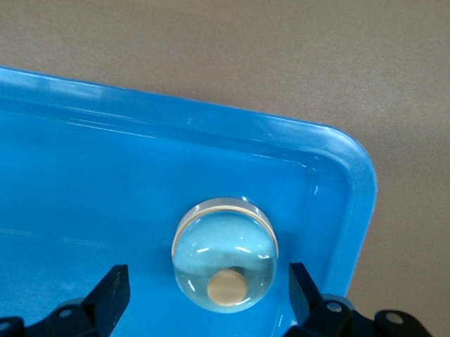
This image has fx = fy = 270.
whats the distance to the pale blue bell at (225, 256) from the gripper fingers About 0.034 metres
